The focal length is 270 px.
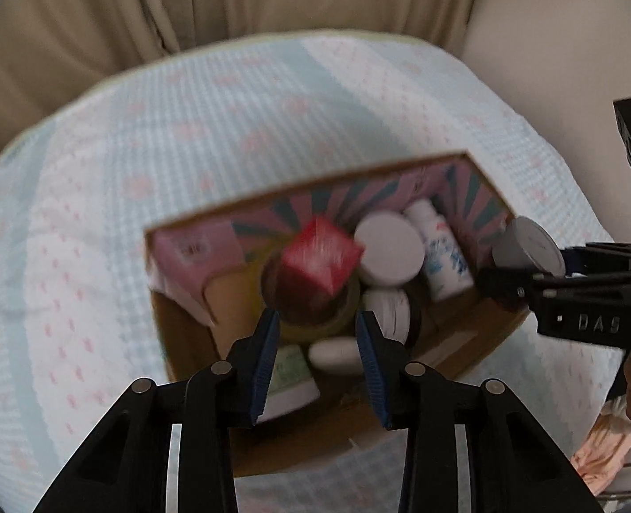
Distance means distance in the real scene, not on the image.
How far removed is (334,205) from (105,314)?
0.267 meters

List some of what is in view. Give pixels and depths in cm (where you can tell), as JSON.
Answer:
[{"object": "open cardboard box", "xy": [473, 332]}, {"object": "pink carton", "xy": [195, 254], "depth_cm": 20.7}, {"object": "metal can", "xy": [527, 248], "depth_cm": 12.3}, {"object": "bedspread", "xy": [97, 243], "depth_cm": 25.6}, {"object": "white bottle", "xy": [444, 253], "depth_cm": 25.0}, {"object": "white round lid", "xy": [389, 248], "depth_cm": 23.7}]

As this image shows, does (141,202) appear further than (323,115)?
No

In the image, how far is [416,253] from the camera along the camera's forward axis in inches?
9.37

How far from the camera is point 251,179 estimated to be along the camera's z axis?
0.316 meters

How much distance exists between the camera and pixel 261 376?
8.3 cm

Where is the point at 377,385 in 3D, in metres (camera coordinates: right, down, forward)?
(0.020, 0.042, 0.081)

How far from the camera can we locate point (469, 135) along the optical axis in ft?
1.374

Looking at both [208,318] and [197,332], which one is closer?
[197,332]

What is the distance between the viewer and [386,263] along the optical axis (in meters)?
0.231

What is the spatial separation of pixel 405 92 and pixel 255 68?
30.2 centimetres

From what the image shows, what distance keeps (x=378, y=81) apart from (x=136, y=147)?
460mm

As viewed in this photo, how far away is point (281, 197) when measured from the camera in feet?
0.665

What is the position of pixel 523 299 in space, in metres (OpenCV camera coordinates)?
(0.112, 0.024, 0.115)

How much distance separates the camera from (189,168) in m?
0.314

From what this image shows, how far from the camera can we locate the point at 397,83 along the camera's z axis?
46.5 cm

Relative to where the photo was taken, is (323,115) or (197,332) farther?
(323,115)

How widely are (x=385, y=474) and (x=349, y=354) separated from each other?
134 millimetres
